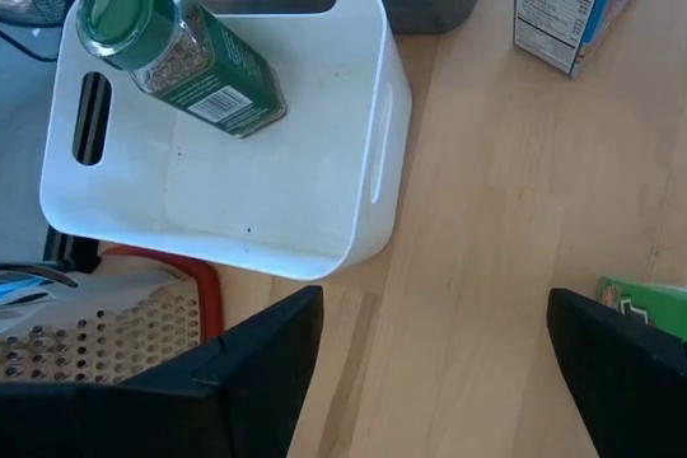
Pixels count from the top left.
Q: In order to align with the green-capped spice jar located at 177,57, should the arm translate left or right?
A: left
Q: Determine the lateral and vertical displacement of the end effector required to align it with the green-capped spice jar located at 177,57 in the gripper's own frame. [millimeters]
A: 116 mm to the left / 68 mm up
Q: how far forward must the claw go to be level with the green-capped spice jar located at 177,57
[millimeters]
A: around 117 mm
